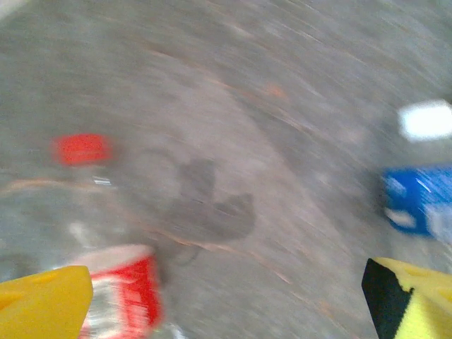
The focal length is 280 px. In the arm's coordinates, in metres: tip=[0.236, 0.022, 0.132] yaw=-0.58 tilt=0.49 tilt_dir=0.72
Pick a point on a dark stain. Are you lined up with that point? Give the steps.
Dark stain: pixel (212, 207)
Where the gripper would land: (205, 217)
Error right in the image ≈ 0.006 m
Error up in the image ≈ 0.007 m
Image right, in the arm's axes = (cos(yaw), sin(yaw)) = (cos(-0.58), sin(-0.58)) = (0.836, -0.548)
Image up, in the arm's axes = (-sin(yaw), cos(yaw)) = (0.548, 0.836)
Move = error right × image right + error up × image up = 0.006 × (0.836, -0.548) + 0.007 × (0.548, 0.836) = (0.009, 0.003) m
Goal = tip + move = (0.236, 0.022) + (0.009, 0.003) = (0.245, 0.025) m
Distance to move = √(0.009² + 0.003²) = 0.009 m
Lined up (within 0.02 m)? 0.009 < 0.02, so yes
